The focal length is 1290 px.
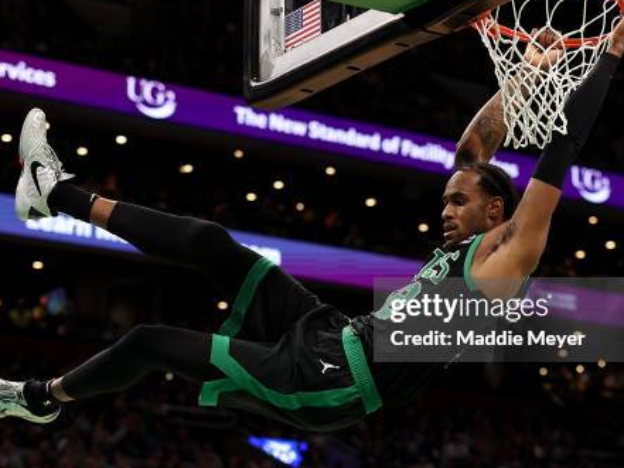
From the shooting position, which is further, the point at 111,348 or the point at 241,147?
the point at 241,147

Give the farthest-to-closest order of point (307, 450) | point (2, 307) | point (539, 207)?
1. point (2, 307)
2. point (307, 450)
3. point (539, 207)

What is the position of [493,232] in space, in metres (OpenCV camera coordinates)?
(0.77, -0.01, 5.49)

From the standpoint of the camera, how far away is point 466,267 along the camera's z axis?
5.52m

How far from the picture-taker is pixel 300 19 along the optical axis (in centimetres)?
660

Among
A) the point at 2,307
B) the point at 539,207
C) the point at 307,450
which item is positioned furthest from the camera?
the point at 2,307

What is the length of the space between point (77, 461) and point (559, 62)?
359 inches

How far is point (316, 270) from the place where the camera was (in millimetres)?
20789

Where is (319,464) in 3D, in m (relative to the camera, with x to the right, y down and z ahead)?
(0.09, 3.09, 17.31)

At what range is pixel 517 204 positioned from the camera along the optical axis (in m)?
5.86

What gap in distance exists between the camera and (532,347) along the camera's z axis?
22646mm

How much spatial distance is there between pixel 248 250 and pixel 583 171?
16.1 metres

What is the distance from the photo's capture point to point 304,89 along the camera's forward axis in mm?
6522

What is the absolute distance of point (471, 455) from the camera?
19435mm

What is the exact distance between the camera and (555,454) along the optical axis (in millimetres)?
20345

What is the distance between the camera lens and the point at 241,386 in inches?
218

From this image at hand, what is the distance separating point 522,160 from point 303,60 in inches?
593

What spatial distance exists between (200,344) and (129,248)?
14.3 metres

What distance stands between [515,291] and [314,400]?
0.98m

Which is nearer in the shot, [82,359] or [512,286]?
[512,286]

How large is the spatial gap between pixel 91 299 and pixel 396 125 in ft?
22.4

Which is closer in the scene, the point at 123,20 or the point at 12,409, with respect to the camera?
the point at 12,409

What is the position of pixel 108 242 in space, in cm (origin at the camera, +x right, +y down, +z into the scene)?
(-303, 13, 1914)
